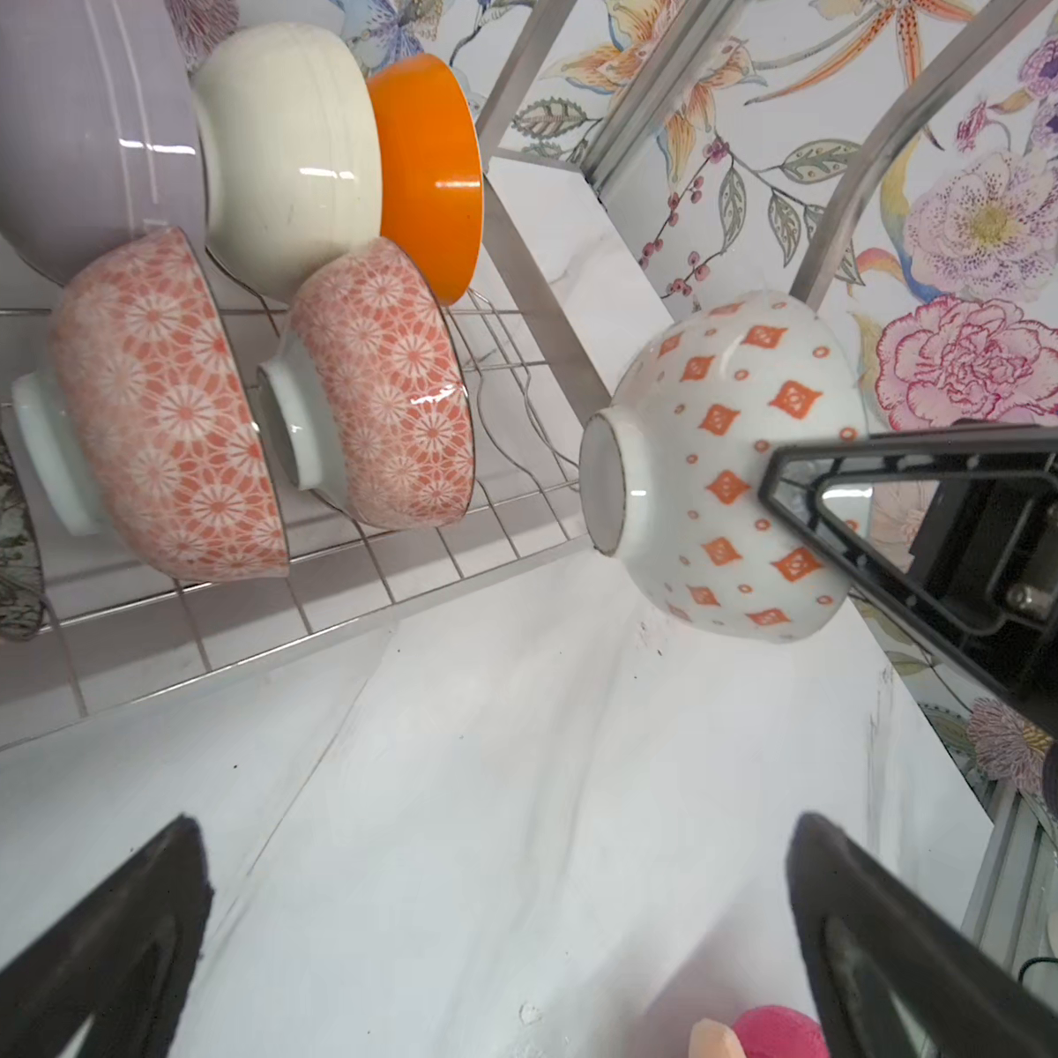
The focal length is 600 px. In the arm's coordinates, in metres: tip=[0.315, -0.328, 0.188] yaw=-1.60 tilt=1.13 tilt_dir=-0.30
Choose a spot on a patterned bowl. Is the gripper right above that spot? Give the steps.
Patterned bowl: pixel (359, 394)
Going straight down, the gripper lands at: (253, 908)
Gap right in the image ≈ -0.019 m (measured parallel to the ground, though from here the point appears right of the landing spot)
Gap up in the image ≈ 0.138 m
Image right, in the arm's axes = (cos(yaw), sin(yaw)) = (cos(-1.60), sin(-1.60)) = (-0.029, -1.000)
Image up, in the arm's axes = (-sin(yaw), cos(yaw)) = (1.000, -0.029)
Move = gap right × image right + gap up × image up = -0.019 × (-0.029, -1.000) + 0.138 × (1.000, -0.029) = (0.139, 0.015) m
Target = tip + move = (0.315, -0.328) + (0.139, 0.015) = (0.454, -0.313) m
Distance to move = √(0.139² + 0.015²) = 0.140 m
Lined up (within 0.02 m)? 0.140 ≥ 0.02, so no
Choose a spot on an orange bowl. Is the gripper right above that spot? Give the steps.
Orange bowl: pixel (429, 145)
Going straight down, the gripper lands at: (253, 908)
Gap right in the image ≈ -0.008 m (measured parallel to the ground, though from here the point appears right of the landing spot)
Gap up in the image ≈ 0.284 m
Image right, in the arm's axes = (cos(yaw), sin(yaw)) = (cos(-1.60), sin(-1.60)) = (-0.029, -1.000)
Image up, in the arm's axes = (-sin(yaw), cos(yaw)) = (1.000, -0.029)
Move = gap right × image right + gap up × image up = -0.008 × (-0.029, -1.000) + 0.284 × (1.000, -0.029) = (0.284, 0.000) m
Target = tip + move = (0.315, -0.328) + (0.284, 0.000) = (0.599, -0.328) m
Distance to move = √(0.284² + 0.000²) = 0.284 m
Lined up (within 0.02 m)? 0.284 ≥ 0.02, so no
